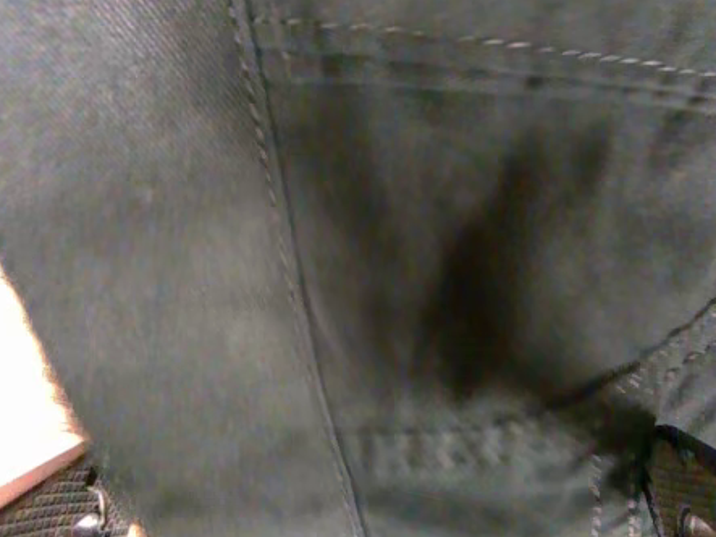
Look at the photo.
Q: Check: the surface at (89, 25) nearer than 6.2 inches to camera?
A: Yes
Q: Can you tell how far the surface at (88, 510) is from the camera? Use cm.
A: 8.4 centimeters.
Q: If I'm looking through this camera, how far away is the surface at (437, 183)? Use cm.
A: 8.0 centimeters, roughly.
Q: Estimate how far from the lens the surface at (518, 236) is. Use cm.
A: The depth is 8.5 centimeters.
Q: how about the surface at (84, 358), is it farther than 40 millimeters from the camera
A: Yes
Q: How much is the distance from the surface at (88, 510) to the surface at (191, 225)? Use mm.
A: Straight line: 47 millimeters.
